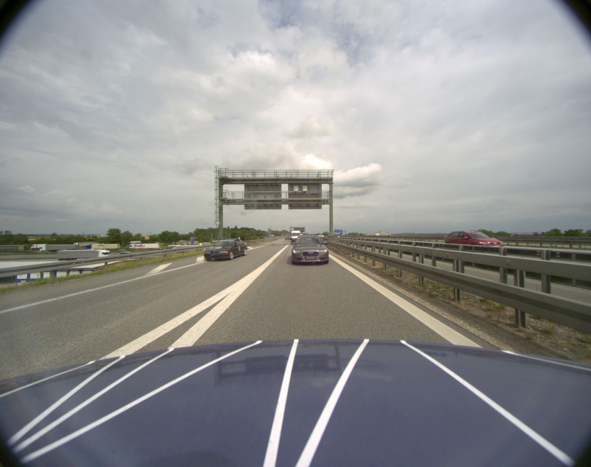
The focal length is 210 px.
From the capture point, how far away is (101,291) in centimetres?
678

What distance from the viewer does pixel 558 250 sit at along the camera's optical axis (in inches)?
591

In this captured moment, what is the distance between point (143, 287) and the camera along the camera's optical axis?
7111mm

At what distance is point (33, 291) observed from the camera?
24.5 feet

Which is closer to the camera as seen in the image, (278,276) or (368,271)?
(278,276)

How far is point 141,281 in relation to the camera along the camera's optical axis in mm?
8161

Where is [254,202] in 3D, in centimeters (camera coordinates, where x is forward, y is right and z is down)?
(2860, -587, -453)

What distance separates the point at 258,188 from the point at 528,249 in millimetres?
28042

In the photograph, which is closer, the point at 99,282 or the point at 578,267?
the point at 578,267

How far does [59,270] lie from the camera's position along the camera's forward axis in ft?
27.5

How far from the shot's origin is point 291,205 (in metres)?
29.6

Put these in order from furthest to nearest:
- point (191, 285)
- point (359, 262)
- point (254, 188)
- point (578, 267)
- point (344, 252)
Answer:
point (254, 188)
point (344, 252)
point (359, 262)
point (191, 285)
point (578, 267)

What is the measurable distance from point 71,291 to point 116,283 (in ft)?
3.96

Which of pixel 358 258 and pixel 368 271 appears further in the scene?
pixel 358 258

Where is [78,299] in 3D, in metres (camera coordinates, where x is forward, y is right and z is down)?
(5.98, -6.27, 1.84)

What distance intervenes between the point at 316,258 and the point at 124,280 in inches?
348

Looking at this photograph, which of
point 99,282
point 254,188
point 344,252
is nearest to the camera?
point 99,282

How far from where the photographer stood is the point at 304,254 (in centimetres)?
965

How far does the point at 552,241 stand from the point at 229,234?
110ft

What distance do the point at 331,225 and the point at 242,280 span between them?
22.2 m

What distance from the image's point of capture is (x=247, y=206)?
29.6 metres

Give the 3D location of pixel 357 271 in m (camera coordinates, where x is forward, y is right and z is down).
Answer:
(8.71, 2.55, 1.50)

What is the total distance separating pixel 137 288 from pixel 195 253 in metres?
14.9
